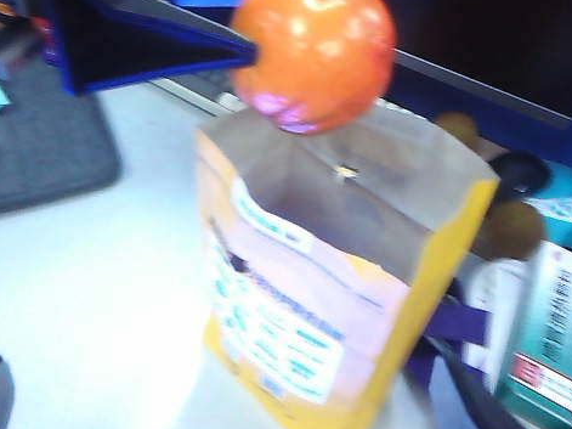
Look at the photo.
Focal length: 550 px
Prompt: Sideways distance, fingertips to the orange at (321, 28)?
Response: Right by 0.025m

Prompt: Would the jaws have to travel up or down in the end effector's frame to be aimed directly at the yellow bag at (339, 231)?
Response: Down

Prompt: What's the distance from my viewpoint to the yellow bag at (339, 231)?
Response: 0.419m

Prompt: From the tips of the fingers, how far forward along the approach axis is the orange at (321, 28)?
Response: 0.159m

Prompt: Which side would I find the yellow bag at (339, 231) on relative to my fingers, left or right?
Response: Right

